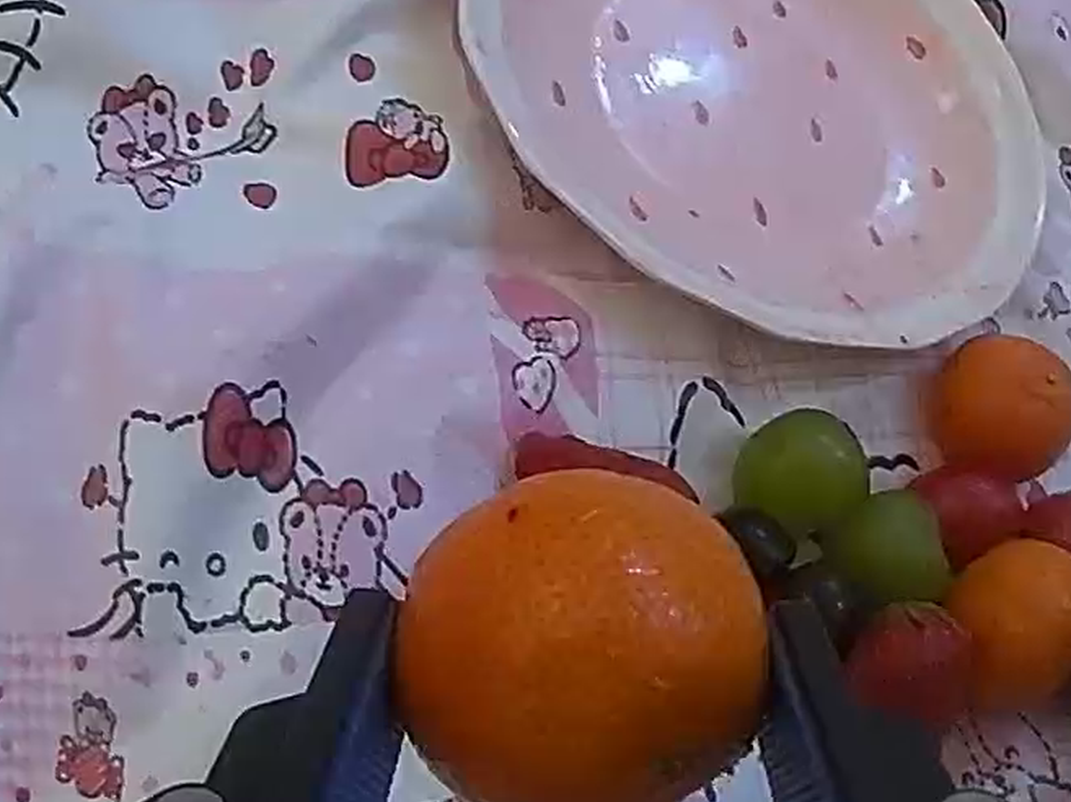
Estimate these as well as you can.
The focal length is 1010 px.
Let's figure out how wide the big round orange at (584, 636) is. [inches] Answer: 1.6 inches
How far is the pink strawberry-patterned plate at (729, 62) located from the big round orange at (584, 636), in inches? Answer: 10.2 inches
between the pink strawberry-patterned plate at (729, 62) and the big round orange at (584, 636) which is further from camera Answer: the pink strawberry-patterned plate
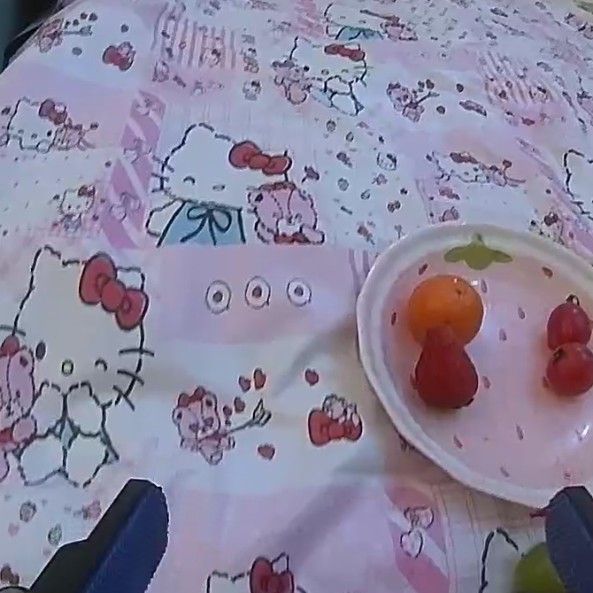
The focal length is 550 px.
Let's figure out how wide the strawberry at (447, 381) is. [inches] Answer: 1.3 inches
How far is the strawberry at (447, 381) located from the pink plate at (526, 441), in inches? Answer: 2.5 inches
